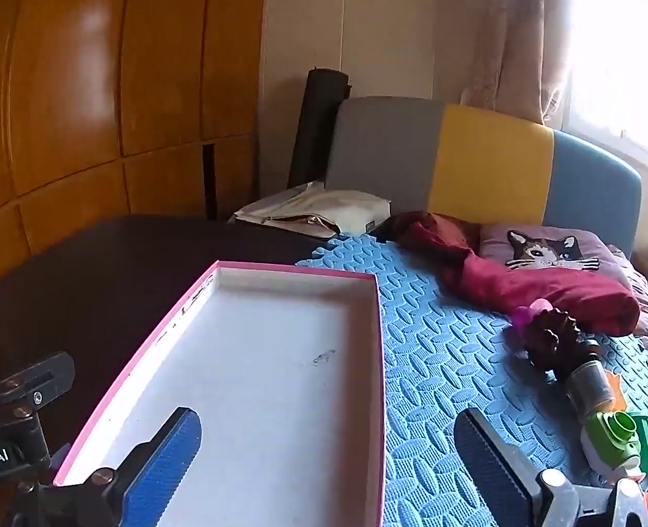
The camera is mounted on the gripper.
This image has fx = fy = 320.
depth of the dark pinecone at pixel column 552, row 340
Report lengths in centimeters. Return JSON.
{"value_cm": 22.7}
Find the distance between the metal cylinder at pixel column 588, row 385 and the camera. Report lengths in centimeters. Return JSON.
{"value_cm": 19.0}
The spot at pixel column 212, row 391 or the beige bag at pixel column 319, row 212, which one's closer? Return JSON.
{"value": "spot at pixel column 212, row 391"}
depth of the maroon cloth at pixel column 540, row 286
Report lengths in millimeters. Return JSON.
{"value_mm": 354}
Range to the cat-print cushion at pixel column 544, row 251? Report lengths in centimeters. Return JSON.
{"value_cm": 65.7}
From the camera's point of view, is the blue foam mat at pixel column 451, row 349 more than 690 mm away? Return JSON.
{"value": false}
